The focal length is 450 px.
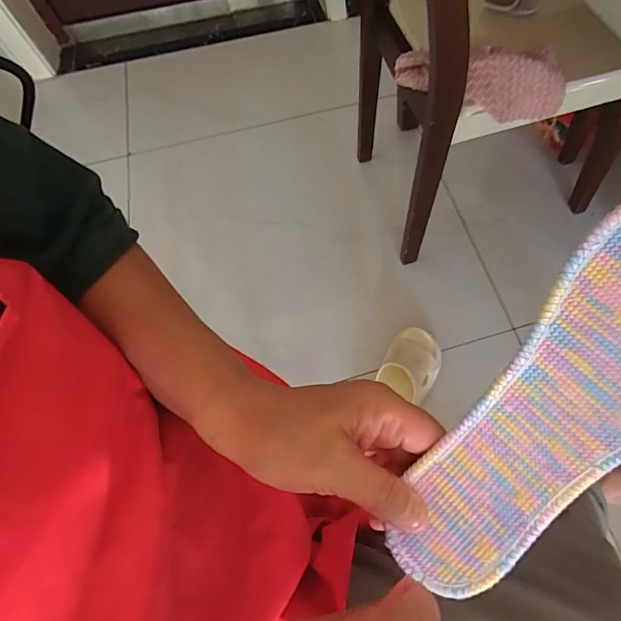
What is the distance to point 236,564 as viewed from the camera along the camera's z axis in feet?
0.908

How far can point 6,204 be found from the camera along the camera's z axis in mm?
247

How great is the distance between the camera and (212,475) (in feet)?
0.972

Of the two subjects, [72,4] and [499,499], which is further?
[72,4]

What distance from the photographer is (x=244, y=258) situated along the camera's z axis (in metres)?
1.222

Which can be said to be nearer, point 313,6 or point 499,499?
point 499,499

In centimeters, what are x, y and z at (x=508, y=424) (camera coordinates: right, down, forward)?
(9.2, 5.2, 19.7)

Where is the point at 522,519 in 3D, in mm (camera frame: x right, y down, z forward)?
(98, 95, 196)

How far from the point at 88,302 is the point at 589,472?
25.8 cm

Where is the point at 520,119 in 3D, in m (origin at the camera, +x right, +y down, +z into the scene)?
(0.341, -0.309, 0.658)

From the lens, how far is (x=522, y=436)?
7.65 inches

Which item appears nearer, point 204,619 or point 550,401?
point 550,401

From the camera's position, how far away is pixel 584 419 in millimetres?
180

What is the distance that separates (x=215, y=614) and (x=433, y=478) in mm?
139

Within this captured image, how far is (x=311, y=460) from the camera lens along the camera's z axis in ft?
0.673

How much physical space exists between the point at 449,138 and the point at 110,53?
127.4cm

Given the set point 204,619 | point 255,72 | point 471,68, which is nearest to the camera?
point 204,619

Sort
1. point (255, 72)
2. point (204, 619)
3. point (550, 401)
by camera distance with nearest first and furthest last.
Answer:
point (550, 401), point (204, 619), point (255, 72)

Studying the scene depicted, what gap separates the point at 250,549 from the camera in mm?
283

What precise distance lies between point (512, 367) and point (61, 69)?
68.69 inches

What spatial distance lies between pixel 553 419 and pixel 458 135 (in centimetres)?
62.6

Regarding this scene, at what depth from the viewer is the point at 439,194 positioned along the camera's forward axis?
1019 mm

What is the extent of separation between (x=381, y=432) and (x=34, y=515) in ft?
0.439
